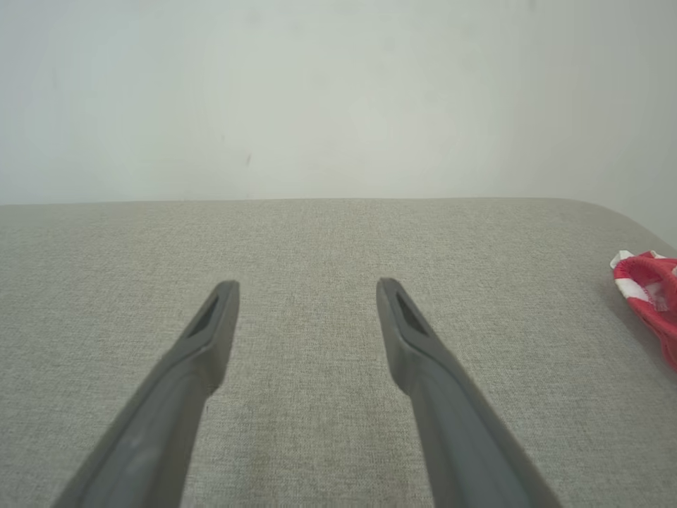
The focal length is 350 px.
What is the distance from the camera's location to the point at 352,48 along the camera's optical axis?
49.4cm

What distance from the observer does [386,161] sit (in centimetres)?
56.5

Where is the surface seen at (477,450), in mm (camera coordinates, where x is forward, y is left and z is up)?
(60, -25, -35)

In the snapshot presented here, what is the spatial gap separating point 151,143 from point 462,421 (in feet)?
2.023

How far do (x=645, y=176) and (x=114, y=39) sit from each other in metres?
0.842

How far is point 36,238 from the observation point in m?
0.319

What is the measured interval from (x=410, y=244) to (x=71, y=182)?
0.596 m

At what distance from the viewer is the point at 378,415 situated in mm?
172

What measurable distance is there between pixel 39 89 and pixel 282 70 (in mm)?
378

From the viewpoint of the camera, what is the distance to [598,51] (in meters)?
0.495

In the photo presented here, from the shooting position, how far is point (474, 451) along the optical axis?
6.0cm

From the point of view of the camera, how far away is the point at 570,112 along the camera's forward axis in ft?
1.747

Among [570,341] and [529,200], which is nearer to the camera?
[570,341]

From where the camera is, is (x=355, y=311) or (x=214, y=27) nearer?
(x=355, y=311)

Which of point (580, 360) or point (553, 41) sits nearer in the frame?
point (580, 360)

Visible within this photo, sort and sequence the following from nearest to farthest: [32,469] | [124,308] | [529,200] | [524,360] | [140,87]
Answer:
[32,469] < [524,360] < [124,308] < [529,200] < [140,87]

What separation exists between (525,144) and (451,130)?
0.119 metres

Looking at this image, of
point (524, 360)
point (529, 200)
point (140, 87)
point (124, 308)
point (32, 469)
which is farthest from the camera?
point (140, 87)

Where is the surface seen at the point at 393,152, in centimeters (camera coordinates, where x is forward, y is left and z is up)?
(55.9, -8.5, 15.9)

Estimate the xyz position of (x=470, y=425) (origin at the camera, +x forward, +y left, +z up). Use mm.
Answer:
(64, -25, -33)

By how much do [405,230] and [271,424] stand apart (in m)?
0.226

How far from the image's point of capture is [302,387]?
0.183 metres

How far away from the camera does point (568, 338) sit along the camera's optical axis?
220 millimetres
